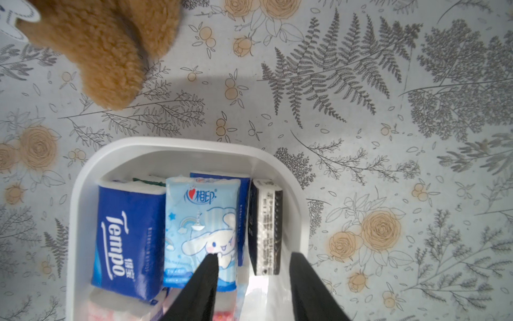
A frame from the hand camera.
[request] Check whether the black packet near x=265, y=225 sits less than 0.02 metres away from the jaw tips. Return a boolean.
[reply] false
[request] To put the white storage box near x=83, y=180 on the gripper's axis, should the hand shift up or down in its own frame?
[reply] up
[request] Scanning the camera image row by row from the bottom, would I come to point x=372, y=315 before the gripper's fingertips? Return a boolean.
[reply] true
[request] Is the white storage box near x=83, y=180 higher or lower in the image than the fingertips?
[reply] higher
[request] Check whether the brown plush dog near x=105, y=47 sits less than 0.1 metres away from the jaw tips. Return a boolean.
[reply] false
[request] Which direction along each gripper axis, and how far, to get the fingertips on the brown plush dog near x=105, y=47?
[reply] 0.112 metres left, 0.098 metres up and 0.090 metres forward
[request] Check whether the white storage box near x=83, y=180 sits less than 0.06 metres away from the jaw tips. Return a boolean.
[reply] false
